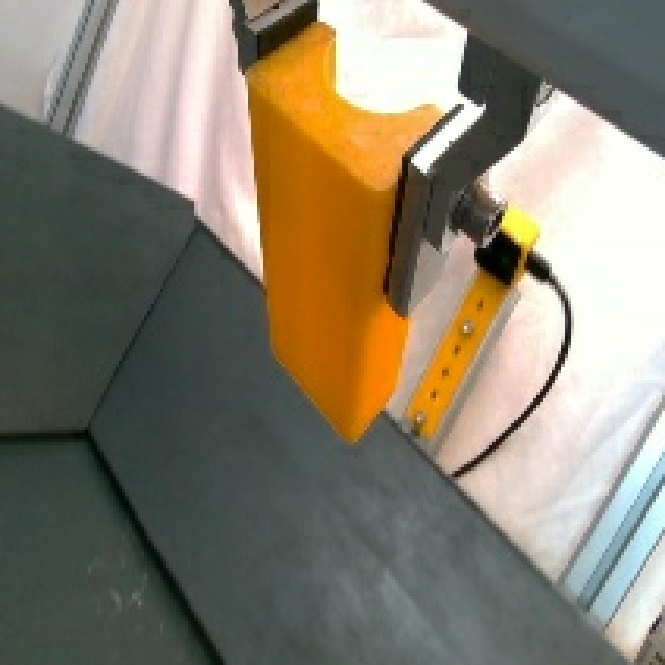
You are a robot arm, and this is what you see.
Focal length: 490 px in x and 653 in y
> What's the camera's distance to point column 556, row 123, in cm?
Roughly 49.8 cm
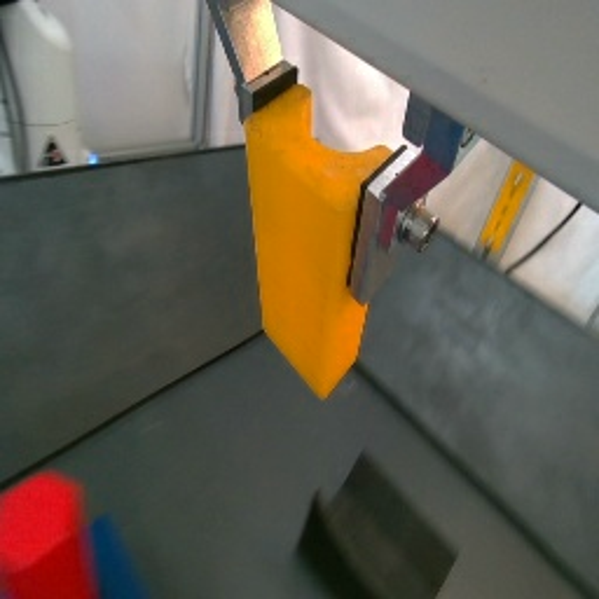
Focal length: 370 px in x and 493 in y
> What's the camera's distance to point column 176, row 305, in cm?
Roughly 46.3 cm
